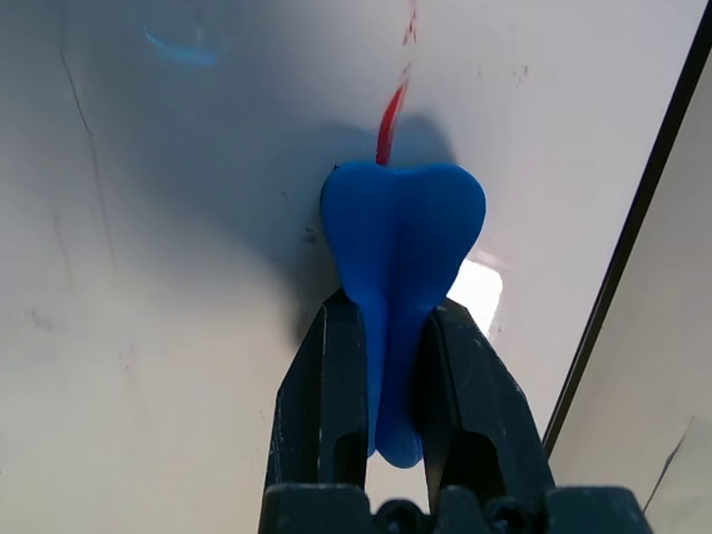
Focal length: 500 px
Prompt: What is the depth value of the spot at [303, 375]? Use inches. A rough figure will do.
Response: 4 inches

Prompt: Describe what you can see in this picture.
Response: A black gripper holds a smooth blue object with a two-lobed end over a scuffed white surface that has red and blue marks on it.

Prompt: how far between the spot at [401, 241] and the spot at [301, 241]
Use inches. A rough figure will do.
Response: 1 inch

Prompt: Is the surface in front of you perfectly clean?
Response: No, it has marks and scuffs.

Prompt: Under 7 inches from the camera, the spot at [236, 133]?
Response: yes

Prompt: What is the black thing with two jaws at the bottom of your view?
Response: It is a gripper, with its two black fingers reaching into view.

